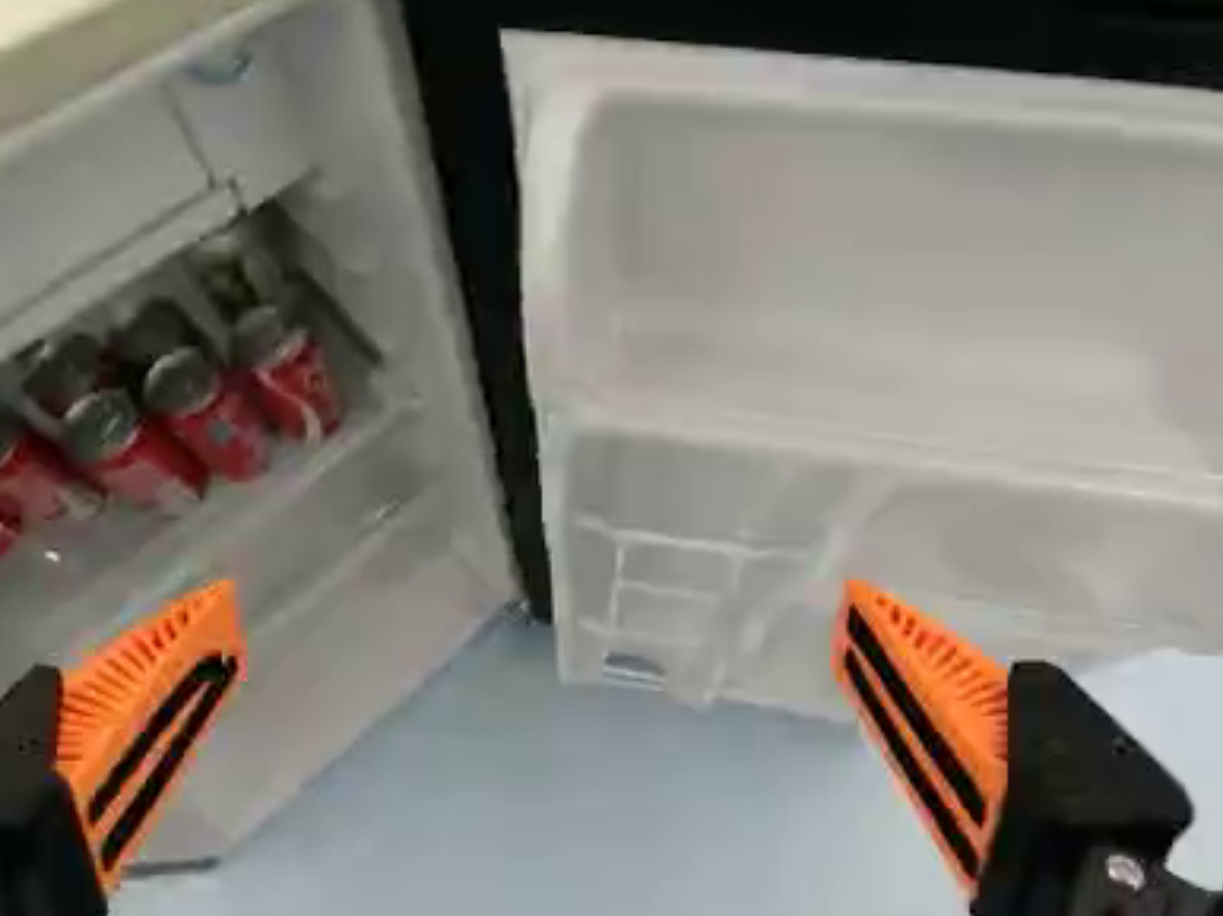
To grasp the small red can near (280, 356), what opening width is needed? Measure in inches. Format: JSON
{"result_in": 2.1}

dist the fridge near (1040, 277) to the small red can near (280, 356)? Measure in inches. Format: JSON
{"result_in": 16.6}

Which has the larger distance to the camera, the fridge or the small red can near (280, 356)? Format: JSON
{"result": "small red can"}

